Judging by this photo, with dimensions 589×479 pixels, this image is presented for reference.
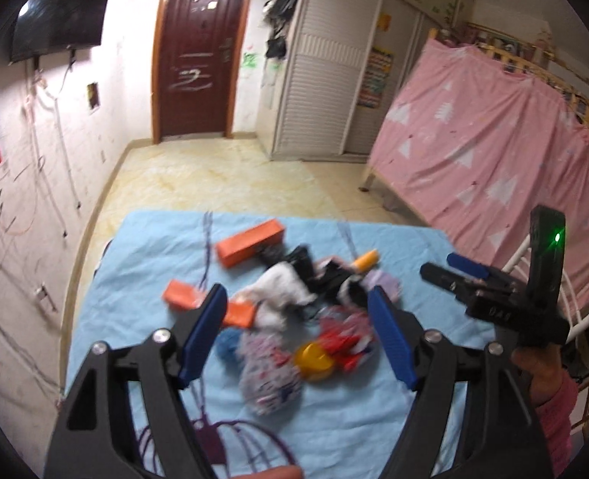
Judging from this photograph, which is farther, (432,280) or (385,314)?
(432,280)

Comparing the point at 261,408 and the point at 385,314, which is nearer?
the point at 385,314

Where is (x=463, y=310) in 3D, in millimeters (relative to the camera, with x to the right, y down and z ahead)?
(259, 112, 284)

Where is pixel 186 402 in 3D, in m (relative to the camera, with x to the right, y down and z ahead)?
(-0.093, 0.141, 0.152)

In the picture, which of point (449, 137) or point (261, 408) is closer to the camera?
point (261, 408)

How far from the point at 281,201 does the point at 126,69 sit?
6.788ft

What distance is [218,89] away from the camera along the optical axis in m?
2.002

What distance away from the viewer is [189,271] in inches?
10.05

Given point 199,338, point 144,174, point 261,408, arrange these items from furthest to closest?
point 144,174 > point 261,408 > point 199,338

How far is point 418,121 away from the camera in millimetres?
1388

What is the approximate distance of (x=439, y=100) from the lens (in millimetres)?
1205

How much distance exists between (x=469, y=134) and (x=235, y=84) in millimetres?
2152

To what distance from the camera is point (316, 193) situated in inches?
73.58

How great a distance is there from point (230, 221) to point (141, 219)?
13.9 cm

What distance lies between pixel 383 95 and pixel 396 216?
134.9 cm

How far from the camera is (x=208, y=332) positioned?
0.287 ft

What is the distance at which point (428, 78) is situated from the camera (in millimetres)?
1230

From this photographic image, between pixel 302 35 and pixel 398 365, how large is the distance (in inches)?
83.05

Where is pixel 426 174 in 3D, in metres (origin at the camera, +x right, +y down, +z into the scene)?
(0.914, -0.448, 1.411)

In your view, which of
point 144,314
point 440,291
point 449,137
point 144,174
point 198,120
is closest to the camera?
point 144,314

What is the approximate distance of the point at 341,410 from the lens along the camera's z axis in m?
0.173

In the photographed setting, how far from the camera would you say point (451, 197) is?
1264 mm

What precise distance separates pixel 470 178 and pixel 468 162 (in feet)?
0.344
